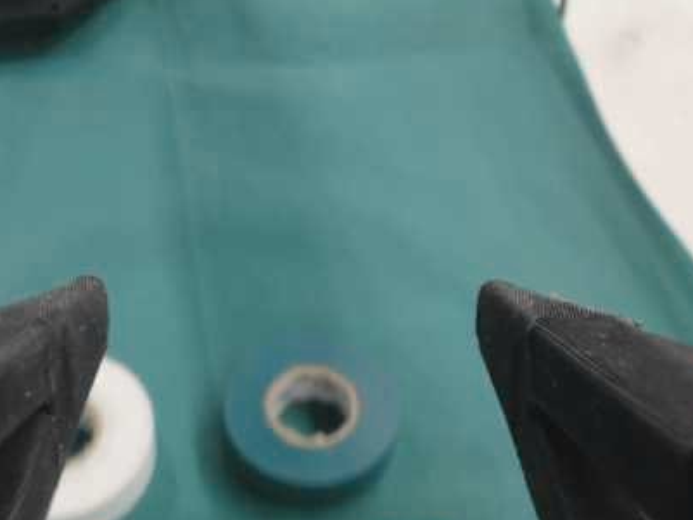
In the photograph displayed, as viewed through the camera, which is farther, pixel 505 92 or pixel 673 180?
pixel 673 180

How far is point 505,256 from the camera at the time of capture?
536 millimetres

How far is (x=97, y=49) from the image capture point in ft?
2.044

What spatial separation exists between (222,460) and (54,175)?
0.190 meters

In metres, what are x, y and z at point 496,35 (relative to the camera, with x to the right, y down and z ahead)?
(0.089, -0.133, 0.656)

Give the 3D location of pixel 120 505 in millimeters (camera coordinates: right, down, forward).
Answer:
(-88, 96, 424)

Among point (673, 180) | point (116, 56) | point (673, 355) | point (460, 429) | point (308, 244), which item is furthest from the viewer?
point (673, 180)

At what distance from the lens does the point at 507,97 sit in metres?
0.617

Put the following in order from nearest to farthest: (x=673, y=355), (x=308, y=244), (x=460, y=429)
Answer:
(x=673, y=355)
(x=460, y=429)
(x=308, y=244)

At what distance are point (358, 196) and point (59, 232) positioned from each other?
149 millimetres

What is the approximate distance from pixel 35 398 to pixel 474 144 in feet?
1.572

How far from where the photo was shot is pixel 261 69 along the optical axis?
0.620m

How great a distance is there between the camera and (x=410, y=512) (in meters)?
0.439

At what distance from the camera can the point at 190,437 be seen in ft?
1.492

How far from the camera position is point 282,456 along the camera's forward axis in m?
0.434

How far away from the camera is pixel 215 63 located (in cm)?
62.1

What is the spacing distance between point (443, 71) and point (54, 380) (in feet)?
1.694

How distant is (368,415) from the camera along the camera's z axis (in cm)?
44.9

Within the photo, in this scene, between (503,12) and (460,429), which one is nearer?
(460,429)

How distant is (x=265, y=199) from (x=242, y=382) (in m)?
0.128

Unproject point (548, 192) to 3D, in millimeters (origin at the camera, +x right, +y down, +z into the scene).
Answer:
(103, -34, 568)

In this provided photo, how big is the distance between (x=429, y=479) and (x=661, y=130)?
1557 millimetres

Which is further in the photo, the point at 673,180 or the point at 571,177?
the point at 673,180
